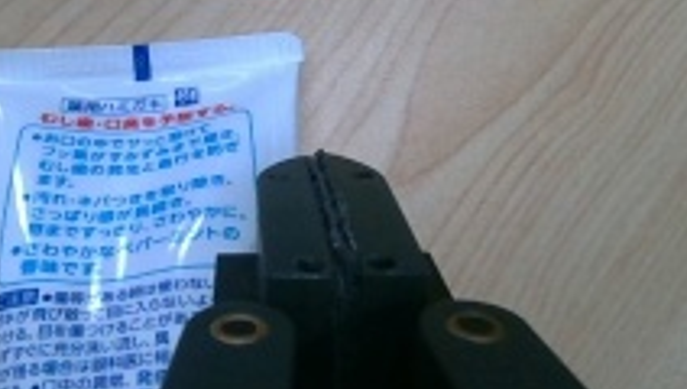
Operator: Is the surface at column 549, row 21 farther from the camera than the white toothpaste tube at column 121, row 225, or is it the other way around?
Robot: surface at column 549, row 21
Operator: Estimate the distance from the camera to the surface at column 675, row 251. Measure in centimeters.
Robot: 14.0
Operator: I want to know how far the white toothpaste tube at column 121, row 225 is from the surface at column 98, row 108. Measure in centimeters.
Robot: 2.4
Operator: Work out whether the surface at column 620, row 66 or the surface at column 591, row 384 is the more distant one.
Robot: surface at column 620, row 66
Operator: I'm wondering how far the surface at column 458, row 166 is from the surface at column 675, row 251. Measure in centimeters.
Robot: 4.2
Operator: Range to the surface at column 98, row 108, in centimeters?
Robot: 12.9
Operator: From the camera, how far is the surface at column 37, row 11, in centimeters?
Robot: 13.6
